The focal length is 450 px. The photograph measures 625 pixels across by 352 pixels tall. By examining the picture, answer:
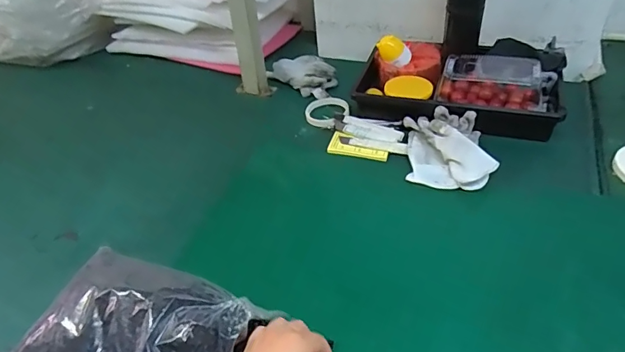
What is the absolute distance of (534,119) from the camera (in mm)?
758

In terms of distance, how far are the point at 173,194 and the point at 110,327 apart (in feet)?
1.045

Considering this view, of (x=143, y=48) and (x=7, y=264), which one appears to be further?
(x=143, y=48)

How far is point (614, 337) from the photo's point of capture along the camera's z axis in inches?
19.59

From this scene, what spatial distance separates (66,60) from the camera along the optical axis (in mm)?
1252

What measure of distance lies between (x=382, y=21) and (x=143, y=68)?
64.0cm

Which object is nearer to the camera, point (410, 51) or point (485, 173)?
point (485, 173)

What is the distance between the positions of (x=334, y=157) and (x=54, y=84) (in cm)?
86.0

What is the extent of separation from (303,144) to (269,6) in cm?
47.4

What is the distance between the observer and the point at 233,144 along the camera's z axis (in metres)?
0.853

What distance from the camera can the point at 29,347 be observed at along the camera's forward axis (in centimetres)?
49.7

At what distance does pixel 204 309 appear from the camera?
48.2 centimetres

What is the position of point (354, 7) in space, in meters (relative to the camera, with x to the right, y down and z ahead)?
(0.100, -0.400, 1.065)

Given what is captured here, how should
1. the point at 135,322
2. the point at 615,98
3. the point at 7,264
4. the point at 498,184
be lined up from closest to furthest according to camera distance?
1. the point at 135,322
2. the point at 498,184
3. the point at 615,98
4. the point at 7,264

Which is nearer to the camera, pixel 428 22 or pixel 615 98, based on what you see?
pixel 615 98

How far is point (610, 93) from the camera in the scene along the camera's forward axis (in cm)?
89.2

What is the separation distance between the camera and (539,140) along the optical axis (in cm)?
77.7

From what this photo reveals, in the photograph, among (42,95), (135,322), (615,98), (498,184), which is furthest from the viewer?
(42,95)

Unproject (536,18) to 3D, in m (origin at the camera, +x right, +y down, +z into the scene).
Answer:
(0.457, -0.322, 0.918)

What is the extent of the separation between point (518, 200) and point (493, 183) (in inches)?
1.81

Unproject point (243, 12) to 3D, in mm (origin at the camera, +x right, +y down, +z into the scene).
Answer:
(-139, -329, 905)

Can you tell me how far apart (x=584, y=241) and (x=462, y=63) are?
380 millimetres

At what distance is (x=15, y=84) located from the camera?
3.944 ft
